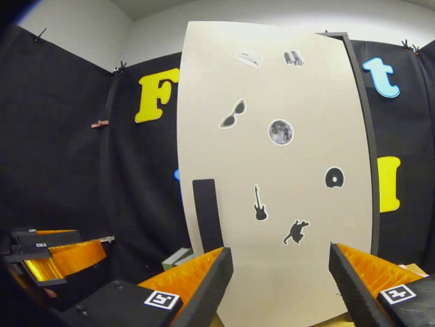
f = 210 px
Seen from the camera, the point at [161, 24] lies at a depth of 101 cm.
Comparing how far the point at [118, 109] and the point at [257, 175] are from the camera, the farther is the point at [118, 109].
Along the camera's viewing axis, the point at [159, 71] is 100 cm out.
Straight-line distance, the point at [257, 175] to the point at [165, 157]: 70 cm.
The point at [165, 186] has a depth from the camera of 95 cm.
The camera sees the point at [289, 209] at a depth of 34 cm.
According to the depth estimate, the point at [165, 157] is 97 cm from the camera.
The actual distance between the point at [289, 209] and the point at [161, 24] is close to 138 cm.
